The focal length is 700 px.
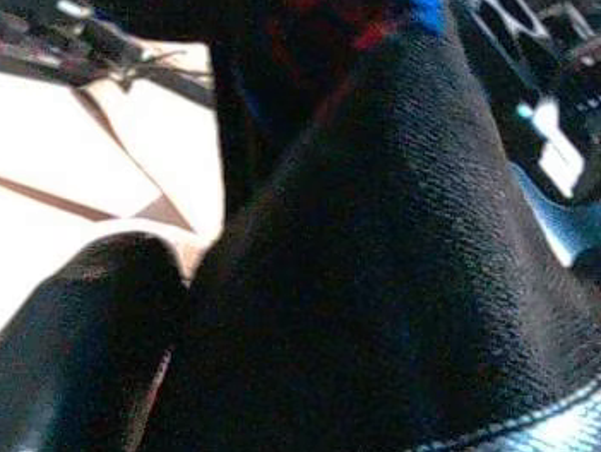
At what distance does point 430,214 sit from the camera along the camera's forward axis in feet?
0.211

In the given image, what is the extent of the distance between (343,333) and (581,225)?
0.248ft

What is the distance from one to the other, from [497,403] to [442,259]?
13 mm

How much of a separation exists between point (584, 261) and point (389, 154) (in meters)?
0.036

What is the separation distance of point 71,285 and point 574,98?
9.6 centimetres

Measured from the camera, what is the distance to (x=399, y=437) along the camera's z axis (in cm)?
5.9

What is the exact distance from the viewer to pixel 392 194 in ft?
0.216

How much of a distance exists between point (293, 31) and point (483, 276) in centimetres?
4.5

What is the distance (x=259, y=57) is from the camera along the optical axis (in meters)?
0.096

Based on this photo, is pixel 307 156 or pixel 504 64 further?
pixel 504 64

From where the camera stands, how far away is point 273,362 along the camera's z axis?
6.8cm

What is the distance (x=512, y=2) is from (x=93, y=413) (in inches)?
3.95

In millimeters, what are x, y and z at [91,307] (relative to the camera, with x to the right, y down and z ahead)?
(-22, 9, 74)

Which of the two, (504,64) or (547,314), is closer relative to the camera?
(547,314)

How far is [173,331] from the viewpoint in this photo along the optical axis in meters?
0.085

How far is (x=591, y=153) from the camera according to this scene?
12.7 cm

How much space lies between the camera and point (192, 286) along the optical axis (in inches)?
3.35

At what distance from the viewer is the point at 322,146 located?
7.2 cm

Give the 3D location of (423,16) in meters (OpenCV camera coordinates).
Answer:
(0.014, -0.024, 0.080)

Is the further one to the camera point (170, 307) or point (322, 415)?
point (170, 307)

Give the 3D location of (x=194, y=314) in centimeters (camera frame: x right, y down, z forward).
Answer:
(-1.2, 1.0, 7.9)
